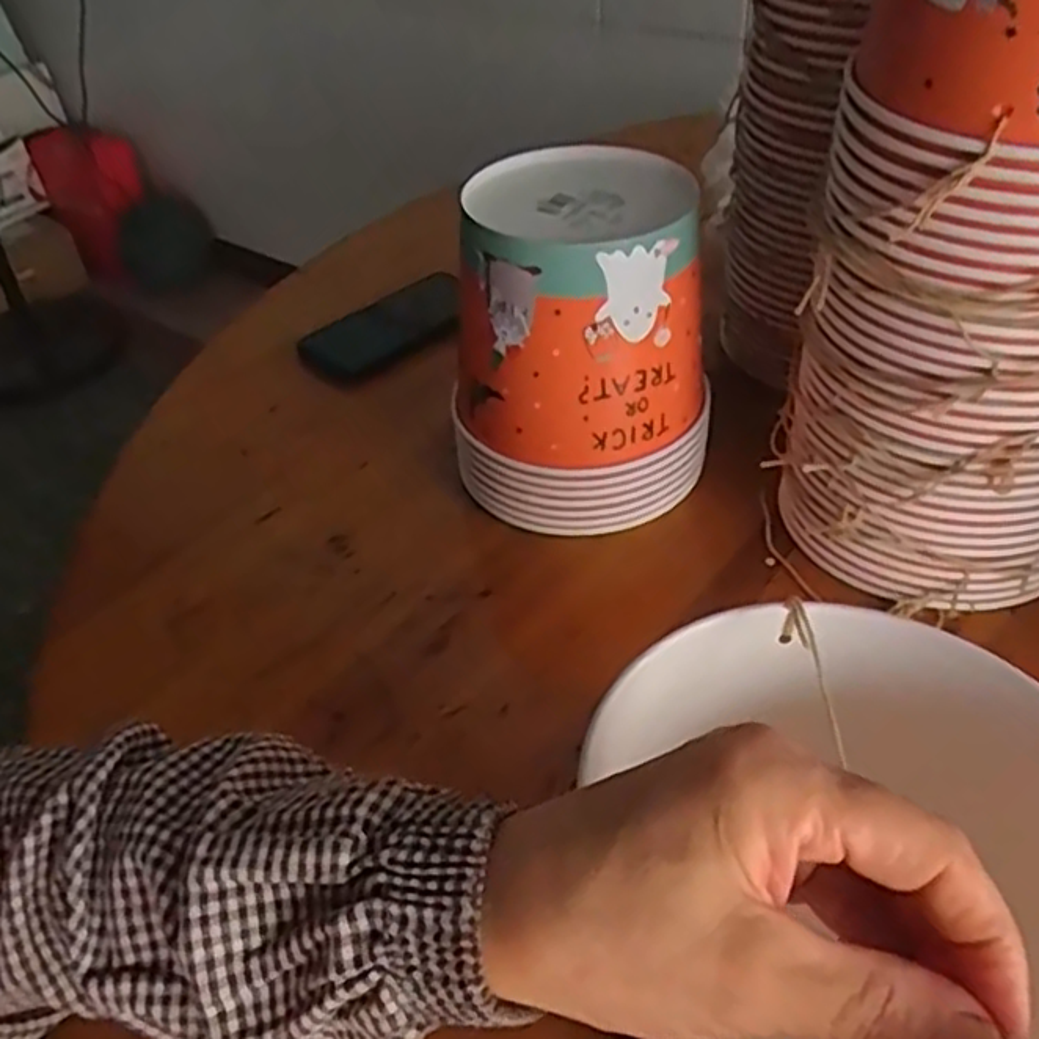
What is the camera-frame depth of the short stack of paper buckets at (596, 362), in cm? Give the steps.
Edge pixels: (581, 145), (579, 535)
Actual size across the line of sight: about 23.1 cm
Apparent size = sqrt((581 - 579)^2 + (535 - 145)^2) = 390 px
Focal length: about 910 px
Depth = focal length * actual size / apparent size = 910 * 23.1 / 390 = 53.9 cm
